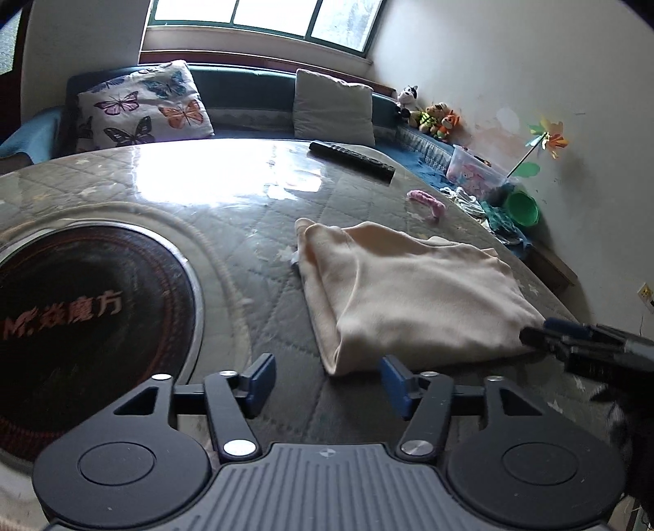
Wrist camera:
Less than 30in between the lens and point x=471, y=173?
No.

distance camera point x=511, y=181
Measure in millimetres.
1489mm.

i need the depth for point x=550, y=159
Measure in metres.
1.351m.

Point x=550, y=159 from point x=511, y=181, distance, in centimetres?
32.4cm.

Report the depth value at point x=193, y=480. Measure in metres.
0.045m.

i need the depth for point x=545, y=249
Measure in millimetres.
1439mm.

